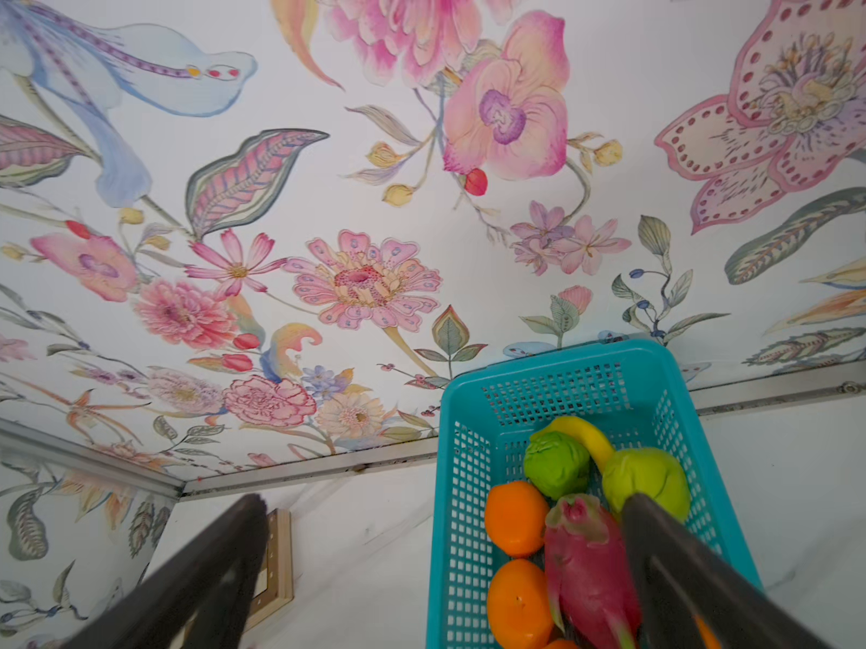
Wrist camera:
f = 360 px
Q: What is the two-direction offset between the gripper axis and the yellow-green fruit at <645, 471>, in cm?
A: 19.1 centimeters right, 18.7 centimeters down
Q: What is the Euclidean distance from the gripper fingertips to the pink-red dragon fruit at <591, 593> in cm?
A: about 30.7 centimeters
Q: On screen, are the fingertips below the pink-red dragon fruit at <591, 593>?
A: no
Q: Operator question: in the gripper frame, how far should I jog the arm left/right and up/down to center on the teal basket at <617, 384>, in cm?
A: 21.0 centimeters right, 17.6 centimeters down
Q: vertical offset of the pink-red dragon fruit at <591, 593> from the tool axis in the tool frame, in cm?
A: 25.5 centimeters down
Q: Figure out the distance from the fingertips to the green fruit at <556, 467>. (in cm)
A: about 34.5 centimeters
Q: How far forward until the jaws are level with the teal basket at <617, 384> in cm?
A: about 27.5 centimeters
